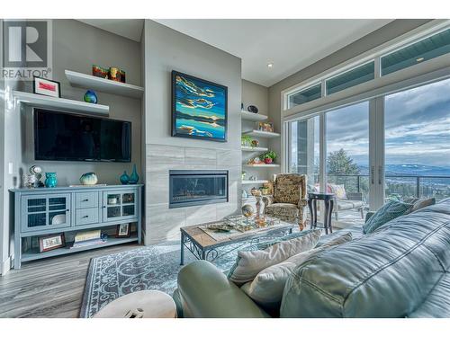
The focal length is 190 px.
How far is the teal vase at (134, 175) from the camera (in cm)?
282.2
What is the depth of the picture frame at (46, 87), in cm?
229.1
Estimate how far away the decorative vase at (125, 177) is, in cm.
277.3
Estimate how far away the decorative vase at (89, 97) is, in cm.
258.9
